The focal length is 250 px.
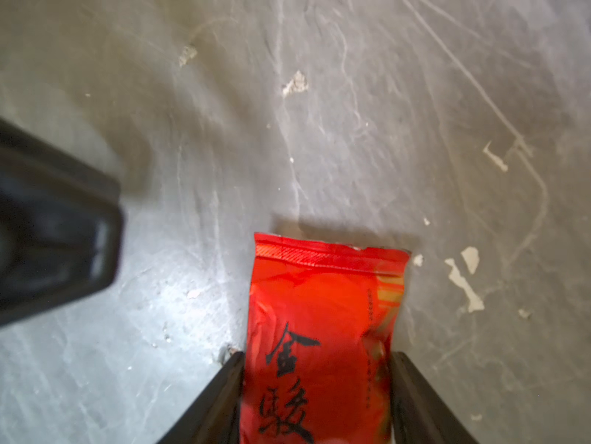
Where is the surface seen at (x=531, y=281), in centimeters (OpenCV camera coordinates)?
(9.9, 2.3, 9.7)

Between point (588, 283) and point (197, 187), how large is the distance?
16.7 cm

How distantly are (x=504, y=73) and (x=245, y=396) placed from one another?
5.98 inches

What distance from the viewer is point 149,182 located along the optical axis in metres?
0.104

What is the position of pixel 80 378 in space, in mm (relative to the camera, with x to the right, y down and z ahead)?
(-85, 58, 106)

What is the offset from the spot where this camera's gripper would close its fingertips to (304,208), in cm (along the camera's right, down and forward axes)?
(-0.4, -5.6, 0.7)

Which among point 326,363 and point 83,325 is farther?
point 83,325

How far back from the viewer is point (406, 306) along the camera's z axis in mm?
99

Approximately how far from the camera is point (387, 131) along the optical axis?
0.327ft

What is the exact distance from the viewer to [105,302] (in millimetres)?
105

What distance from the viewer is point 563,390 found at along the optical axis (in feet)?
0.314

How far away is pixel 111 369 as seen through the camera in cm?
10.5

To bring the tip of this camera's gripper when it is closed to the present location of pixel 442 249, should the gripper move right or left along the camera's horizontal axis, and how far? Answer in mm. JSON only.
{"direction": "right", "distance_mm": 53}

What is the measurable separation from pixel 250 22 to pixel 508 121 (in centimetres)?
11.3

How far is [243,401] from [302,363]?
2.2 cm

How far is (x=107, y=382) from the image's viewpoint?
105 mm

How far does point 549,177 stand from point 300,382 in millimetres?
125

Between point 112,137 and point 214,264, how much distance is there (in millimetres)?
62

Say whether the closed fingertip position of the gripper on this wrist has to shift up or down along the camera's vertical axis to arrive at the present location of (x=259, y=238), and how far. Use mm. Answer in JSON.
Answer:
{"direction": "up", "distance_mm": 45}

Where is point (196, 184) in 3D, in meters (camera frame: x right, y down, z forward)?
(-0.039, -0.014, 0.103)

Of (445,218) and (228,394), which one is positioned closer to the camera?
(228,394)

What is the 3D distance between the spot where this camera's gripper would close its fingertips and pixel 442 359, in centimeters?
5.3

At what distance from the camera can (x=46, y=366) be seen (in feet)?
0.350

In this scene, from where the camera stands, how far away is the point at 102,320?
10.5 centimetres

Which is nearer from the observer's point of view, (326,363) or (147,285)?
(326,363)
